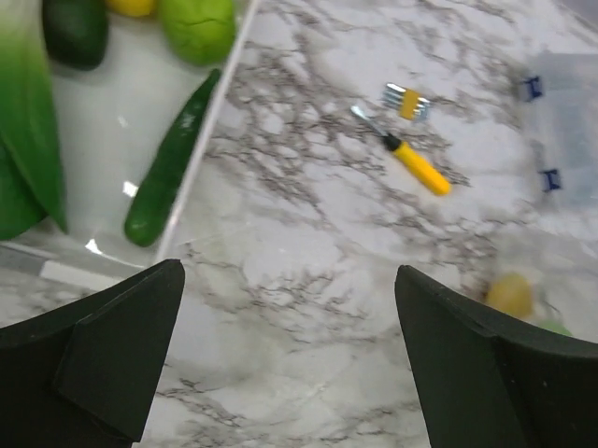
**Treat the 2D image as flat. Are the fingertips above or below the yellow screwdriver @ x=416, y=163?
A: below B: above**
A

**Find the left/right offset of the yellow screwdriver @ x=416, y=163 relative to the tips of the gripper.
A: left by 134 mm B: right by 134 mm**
B

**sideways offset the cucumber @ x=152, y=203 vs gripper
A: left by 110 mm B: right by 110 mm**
A

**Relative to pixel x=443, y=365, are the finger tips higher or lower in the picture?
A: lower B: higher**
B

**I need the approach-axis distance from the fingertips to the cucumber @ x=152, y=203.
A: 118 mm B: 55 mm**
A

